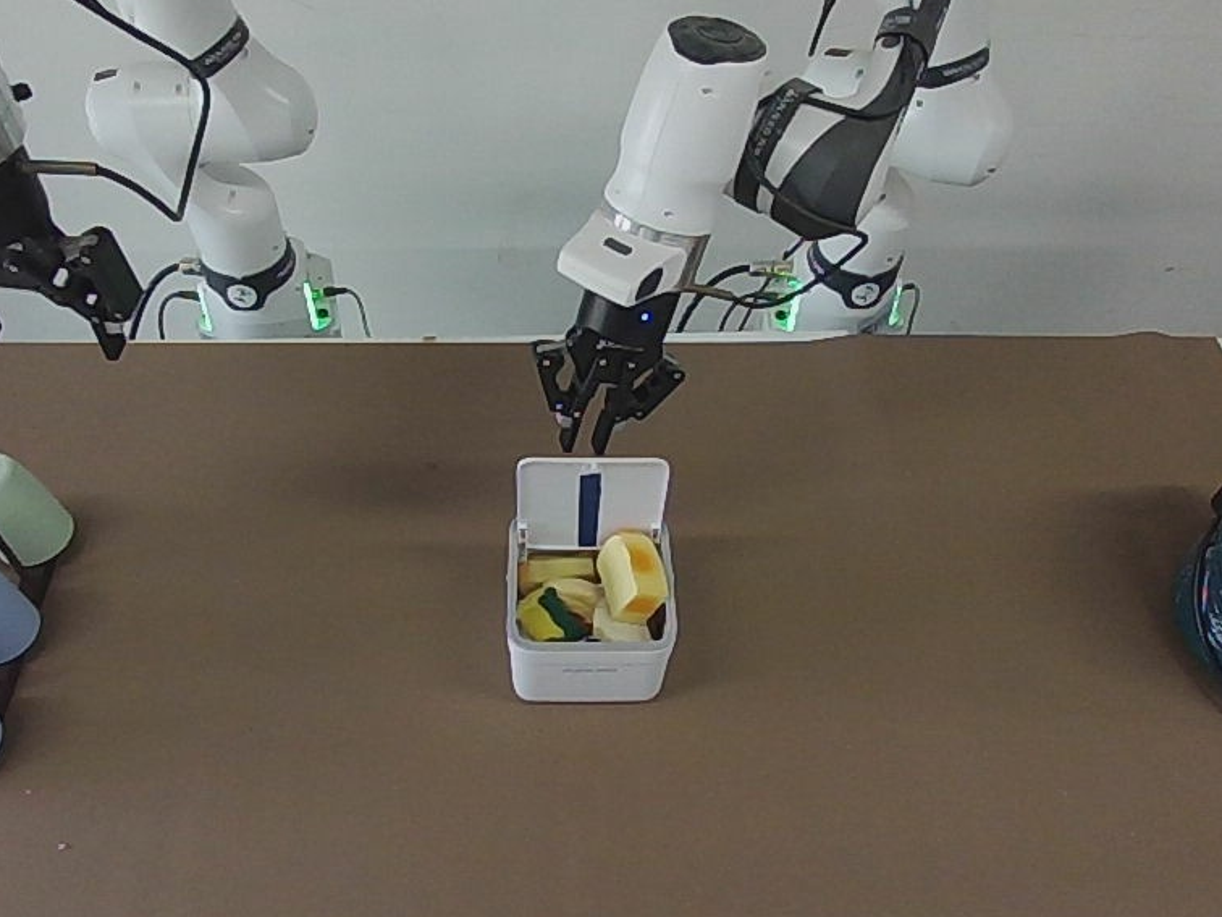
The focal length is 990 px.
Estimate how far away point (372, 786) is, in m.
0.902
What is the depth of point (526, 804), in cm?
89.7
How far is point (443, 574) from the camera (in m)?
1.042
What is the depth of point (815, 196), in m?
0.724
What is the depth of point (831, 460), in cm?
114.1
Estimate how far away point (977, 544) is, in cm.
107.0
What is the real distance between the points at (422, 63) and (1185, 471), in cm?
125.2
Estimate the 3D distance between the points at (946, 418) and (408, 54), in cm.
102.9
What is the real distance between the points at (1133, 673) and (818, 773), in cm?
34.8
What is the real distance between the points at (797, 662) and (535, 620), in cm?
27.2
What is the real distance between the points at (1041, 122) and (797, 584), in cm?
119.7
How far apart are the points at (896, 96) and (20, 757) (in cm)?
92.9
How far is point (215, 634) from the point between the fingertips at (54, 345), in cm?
36.6
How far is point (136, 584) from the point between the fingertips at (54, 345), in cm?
37.0
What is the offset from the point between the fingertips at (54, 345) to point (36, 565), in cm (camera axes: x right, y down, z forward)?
-16.8, 16.8, 29.2
